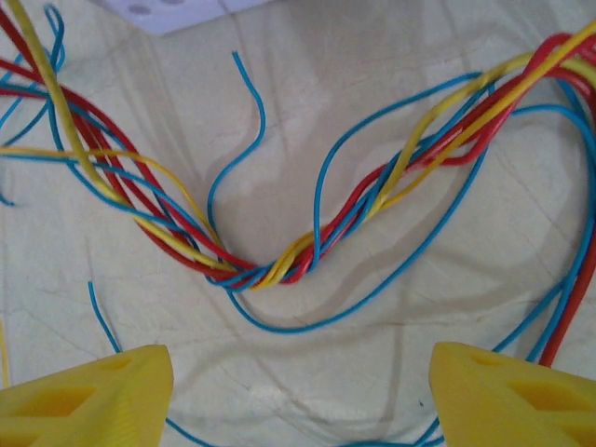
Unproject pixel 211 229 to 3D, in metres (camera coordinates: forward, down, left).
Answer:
(0.151, 0.002, 0.034)

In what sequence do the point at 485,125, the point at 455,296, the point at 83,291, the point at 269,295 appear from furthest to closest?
the point at 83,291 → the point at 269,295 → the point at 455,296 → the point at 485,125

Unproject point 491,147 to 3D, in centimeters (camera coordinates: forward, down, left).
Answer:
(11.7, -2.5, -6.4)

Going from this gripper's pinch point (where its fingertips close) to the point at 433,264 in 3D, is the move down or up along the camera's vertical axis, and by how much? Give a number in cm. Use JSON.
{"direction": "up", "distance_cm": 2.2}

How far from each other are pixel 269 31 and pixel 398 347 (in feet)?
0.424

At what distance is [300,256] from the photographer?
133 millimetres

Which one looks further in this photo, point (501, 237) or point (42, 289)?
point (42, 289)

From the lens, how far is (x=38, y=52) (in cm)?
9.7

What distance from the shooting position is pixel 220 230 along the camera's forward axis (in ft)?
0.506

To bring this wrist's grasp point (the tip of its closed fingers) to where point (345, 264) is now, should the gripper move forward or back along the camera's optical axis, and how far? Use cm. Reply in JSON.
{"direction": "forward", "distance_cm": 4.3}

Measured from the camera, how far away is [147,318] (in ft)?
0.558

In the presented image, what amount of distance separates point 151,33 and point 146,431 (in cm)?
15.9

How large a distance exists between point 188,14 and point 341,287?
4.79 inches

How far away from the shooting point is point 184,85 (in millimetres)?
158

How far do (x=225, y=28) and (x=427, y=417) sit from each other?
0.168 meters

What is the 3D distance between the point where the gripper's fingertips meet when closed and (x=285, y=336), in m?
0.054

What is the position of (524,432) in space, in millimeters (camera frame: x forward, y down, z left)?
(57, 33, -36)

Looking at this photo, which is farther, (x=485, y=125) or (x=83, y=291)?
(x=83, y=291)

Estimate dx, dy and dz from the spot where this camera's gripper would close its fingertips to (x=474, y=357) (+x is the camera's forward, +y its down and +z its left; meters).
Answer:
(-0.013, -0.006, -0.038)

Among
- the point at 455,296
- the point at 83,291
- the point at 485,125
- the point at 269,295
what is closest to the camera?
the point at 485,125

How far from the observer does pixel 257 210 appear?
148mm

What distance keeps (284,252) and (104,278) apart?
0.332 ft

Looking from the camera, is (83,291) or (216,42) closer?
(216,42)

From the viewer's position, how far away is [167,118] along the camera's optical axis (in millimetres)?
162

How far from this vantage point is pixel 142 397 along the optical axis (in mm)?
79

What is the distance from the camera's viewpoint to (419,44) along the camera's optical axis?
124mm

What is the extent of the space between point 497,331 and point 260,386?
9.2 cm
